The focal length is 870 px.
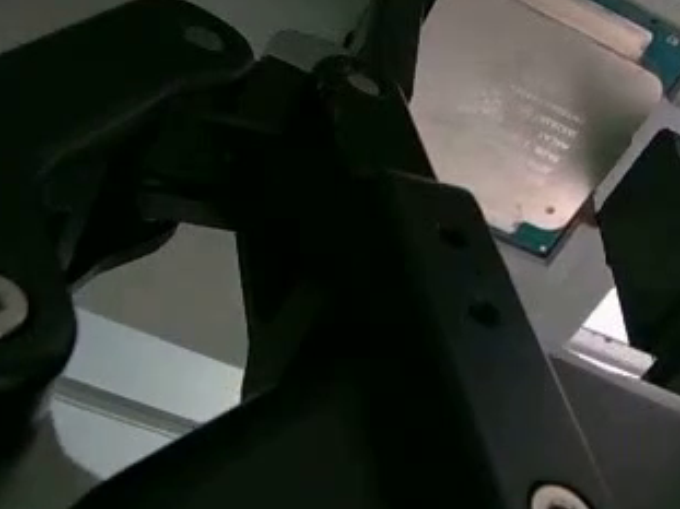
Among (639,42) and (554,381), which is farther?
(639,42)

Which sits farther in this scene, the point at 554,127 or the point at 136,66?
the point at 554,127

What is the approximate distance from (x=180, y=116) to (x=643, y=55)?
0.082 metres

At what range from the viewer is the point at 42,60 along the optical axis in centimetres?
9.2

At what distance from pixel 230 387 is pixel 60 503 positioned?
17.0 cm

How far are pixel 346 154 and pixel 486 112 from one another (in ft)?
0.197

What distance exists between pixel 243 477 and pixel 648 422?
0.041 meters

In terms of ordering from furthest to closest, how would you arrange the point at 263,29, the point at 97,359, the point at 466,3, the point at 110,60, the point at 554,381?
the point at 97,359
the point at 263,29
the point at 466,3
the point at 110,60
the point at 554,381

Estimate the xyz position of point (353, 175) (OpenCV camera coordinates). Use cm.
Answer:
(0.1, -0.8, 9.3)

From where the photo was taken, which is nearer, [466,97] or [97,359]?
[466,97]

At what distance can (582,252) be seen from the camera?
0.597 feet

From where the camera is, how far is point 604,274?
18.6 centimetres

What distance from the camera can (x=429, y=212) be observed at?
87mm

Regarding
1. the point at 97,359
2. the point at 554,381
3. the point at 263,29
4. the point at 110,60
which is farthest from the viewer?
the point at 97,359

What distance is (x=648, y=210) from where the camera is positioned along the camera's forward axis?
136mm

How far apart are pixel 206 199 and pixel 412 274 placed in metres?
0.036

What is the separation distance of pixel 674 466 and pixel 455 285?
27 mm

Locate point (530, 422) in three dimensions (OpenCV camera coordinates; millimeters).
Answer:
(15, 13, 69)

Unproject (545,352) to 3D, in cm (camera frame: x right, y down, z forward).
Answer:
(2.0, 0.9, 8.2)

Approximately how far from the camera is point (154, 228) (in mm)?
102

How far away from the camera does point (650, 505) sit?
0.248ft

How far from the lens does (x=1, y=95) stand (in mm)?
86

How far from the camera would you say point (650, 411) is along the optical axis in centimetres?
8.6
